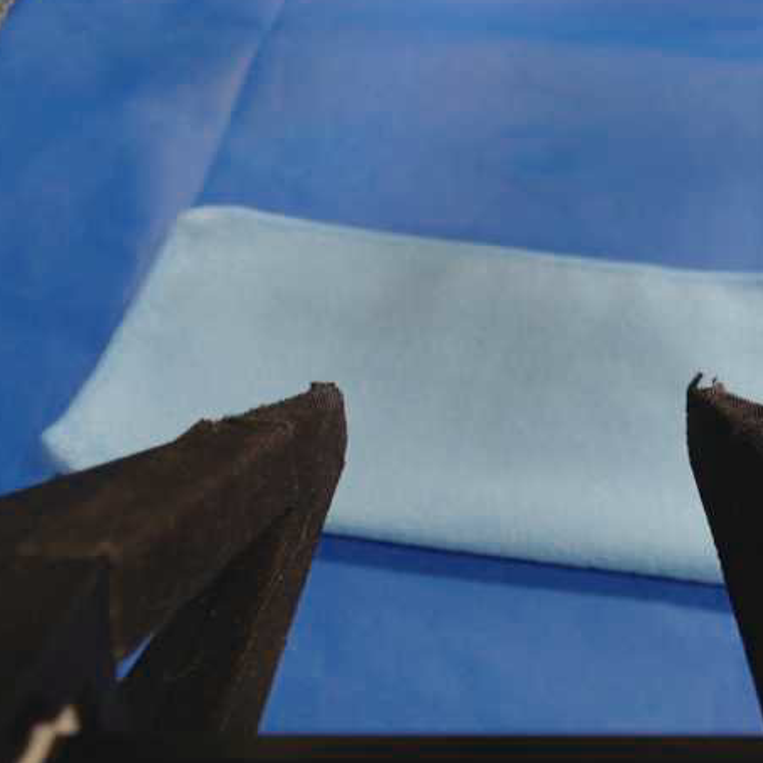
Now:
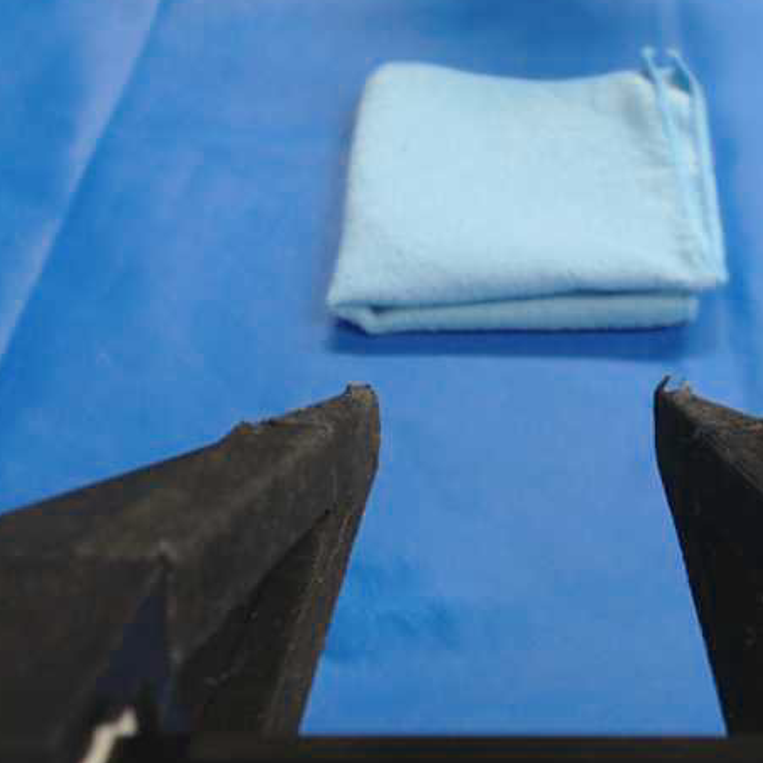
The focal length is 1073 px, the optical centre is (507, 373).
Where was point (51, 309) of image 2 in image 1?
hidden
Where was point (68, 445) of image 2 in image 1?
hidden
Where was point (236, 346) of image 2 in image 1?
hidden
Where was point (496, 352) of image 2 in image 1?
[580, 585]
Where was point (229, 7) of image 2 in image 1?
[306, 119]
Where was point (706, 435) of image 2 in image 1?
on the gripper
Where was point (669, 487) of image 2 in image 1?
on the gripper
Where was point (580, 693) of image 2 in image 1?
out of view
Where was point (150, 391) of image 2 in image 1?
hidden
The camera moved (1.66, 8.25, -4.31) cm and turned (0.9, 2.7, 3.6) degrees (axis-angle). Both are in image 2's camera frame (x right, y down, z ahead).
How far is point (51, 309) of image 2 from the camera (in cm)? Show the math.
In image 1: hidden, so can't triangulate
Depth by eye ≈ 41.5 cm
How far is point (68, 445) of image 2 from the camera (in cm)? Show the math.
In image 1: hidden, so can't triangulate
Depth by eye ≈ 37.2 cm
